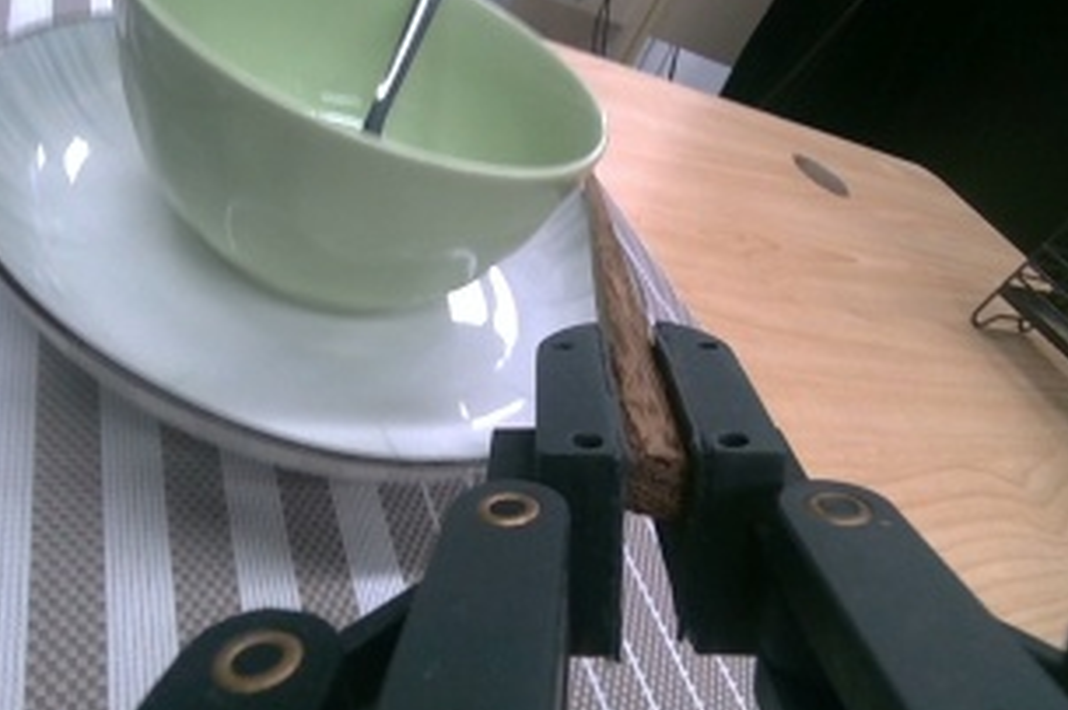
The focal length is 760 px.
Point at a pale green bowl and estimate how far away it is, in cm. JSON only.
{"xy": [365, 222], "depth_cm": 15.9}
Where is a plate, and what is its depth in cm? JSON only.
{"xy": [306, 386], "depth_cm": 18.1}
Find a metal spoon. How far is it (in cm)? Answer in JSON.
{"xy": [418, 22], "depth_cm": 22.1}
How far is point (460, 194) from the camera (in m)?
0.156
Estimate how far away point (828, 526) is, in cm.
6.8
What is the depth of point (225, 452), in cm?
16.7
